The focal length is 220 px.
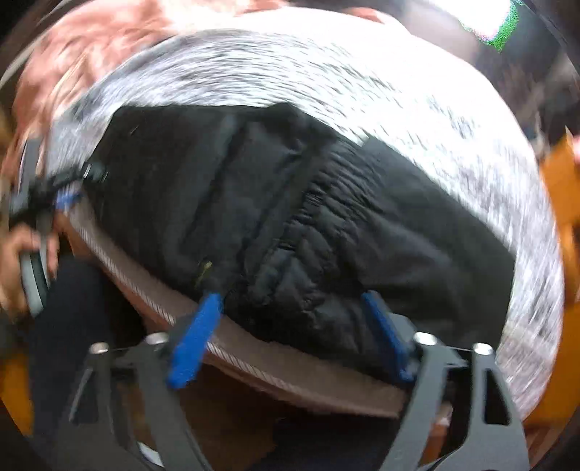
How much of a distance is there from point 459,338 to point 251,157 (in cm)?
29.9

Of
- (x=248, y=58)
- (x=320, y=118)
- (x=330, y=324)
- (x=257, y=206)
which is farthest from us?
(x=248, y=58)

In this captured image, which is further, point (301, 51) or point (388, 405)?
point (301, 51)

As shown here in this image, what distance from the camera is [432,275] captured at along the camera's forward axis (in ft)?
0.594

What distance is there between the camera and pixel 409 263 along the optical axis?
0.185 meters

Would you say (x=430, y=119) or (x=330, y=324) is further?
(x=430, y=119)

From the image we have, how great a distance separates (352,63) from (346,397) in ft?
2.098

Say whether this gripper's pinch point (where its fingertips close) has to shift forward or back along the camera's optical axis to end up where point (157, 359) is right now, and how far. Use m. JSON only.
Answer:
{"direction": "back", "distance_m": 0.071}

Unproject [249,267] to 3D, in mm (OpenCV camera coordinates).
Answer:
(-36, 25, 194)

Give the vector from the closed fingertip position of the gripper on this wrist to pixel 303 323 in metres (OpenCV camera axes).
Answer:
(0.009, 0.032, 0.042)

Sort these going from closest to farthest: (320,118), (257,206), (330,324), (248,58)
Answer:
1. (330,324)
2. (257,206)
3. (320,118)
4. (248,58)

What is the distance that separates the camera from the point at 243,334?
0.661 ft

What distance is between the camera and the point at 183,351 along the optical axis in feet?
0.218

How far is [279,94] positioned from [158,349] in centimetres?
39.2

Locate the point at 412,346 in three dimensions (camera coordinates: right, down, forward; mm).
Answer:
(46, 41, 68)

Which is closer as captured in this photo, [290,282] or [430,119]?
[290,282]

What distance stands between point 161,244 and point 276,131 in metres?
0.178

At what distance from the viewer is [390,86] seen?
380 mm

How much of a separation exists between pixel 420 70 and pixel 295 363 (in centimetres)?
84.1

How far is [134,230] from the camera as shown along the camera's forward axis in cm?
21.1

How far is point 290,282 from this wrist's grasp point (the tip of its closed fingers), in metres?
0.046

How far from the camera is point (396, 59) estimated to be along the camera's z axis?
48.6 cm

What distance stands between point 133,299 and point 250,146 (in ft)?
0.764

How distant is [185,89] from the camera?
335mm

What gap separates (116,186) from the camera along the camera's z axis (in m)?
0.220

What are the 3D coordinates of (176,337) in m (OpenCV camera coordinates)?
(-0.043, 0.037, 0.071)

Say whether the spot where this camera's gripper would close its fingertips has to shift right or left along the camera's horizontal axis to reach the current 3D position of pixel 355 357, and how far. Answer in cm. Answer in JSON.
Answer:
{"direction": "right", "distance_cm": 5.3}
